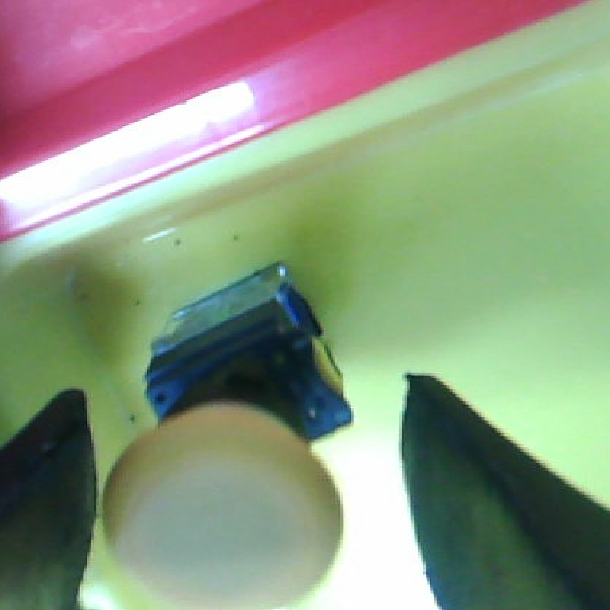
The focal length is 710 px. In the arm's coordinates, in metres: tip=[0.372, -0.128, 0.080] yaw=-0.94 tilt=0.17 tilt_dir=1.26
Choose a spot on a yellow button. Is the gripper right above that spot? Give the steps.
Yellow button: at (225, 514)
Where the gripper would land: (259, 440)
Gap right in the image ≈ -0.005 m
Gap up in the image ≈ -0.006 m
Image right, in the arm's axes = (cos(yaw), sin(yaw)) = (cos(-0.94), sin(-0.94)) = (0.590, -0.808)
Image up, in the arm's axes = (-sin(yaw), cos(yaw)) = (0.808, 0.590)
Move = gap right · image right + gap up · image up = -0.005 · (0.590, -0.808) + (-0.006) · (0.808, 0.590) = (-0.008, 0.001) m
Goal = tip + move = (0.372, -0.128) + (-0.008, 0.001) = (0.364, -0.127) m
Length of the move = √((-0.008)² + 0.001²) = 0.008 m
Lined up (within 0.02 m)? 0.008 < 0.02, so yes
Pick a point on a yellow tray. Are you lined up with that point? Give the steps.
Yellow tray: at (535, 189)
Where the gripper would land: (259, 440)
Gap right in the image ≈ 0.059 m
Gap up in the image ≈ 0.030 m
Image right, in the arm's axes = (cos(yaw), sin(yaw)) = (cos(-0.94), sin(-0.94)) = (0.590, -0.808)
Image up, in the arm's axes = (-sin(yaw), cos(yaw)) = (0.808, 0.590)
Move = gap right · image right + gap up · image up = 0.059 · (0.590, -0.808) + 0.030 · (0.808, 0.590) = (0.059, -0.030) m
Goal = tip + move = (0.372, -0.128) + (0.059, -0.030) = (0.431, -0.158) m
Length of the move = √(0.059² + (-0.030)²) = 0.066 m
Lined up (within 0.02 m)? 0.066 ≥ 0.02, so no
